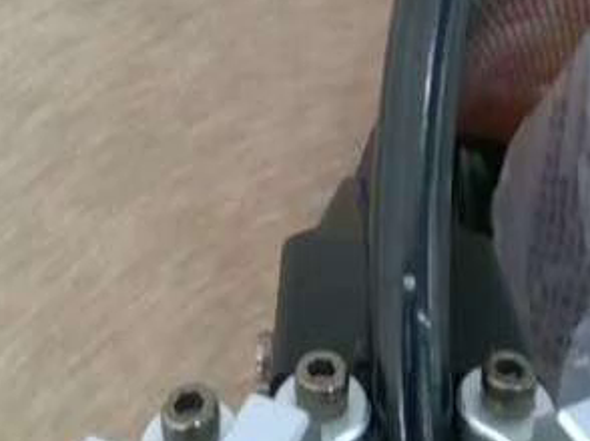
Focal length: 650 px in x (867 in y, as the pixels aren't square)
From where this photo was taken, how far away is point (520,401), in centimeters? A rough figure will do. The camera is 9 cm from point (520,401).
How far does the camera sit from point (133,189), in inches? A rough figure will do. Around 13 in.
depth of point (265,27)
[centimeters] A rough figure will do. That's 35 cm.
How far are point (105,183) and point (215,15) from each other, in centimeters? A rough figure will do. I get 9 cm.
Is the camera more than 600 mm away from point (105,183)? no
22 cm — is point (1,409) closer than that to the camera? no
